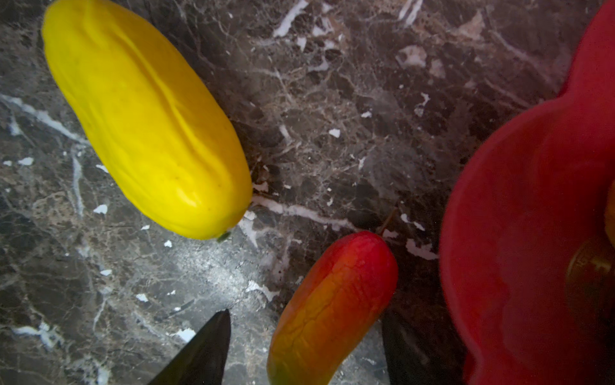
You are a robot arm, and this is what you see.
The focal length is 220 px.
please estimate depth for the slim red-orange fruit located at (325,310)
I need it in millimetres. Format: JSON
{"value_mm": 89}
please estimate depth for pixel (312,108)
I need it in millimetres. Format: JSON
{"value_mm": 123}
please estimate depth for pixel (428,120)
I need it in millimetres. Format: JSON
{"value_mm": 121}
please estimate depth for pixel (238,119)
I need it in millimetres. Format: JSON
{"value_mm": 125}
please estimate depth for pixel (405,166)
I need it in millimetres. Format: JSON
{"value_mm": 121}
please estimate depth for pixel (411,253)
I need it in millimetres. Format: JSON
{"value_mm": 121}
